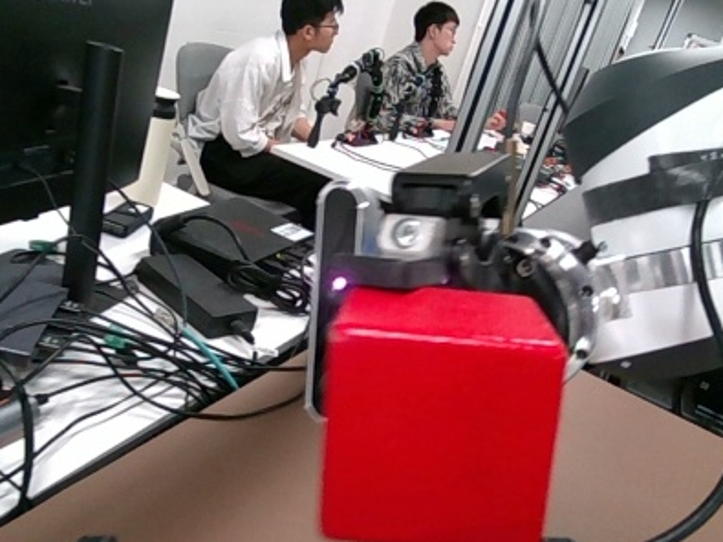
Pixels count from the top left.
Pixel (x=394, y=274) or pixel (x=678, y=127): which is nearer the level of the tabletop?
Pixel (x=394, y=274).
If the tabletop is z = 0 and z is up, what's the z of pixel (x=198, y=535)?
Roughly 0 mm.
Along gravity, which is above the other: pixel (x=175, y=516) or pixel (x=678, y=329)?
Pixel (x=678, y=329).
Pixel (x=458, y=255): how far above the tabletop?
Roughly 368 mm.
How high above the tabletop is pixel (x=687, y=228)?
Roughly 397 mm.
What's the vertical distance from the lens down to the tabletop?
Roughly 447 mm.
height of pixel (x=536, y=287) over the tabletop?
Roughly 360 mm.
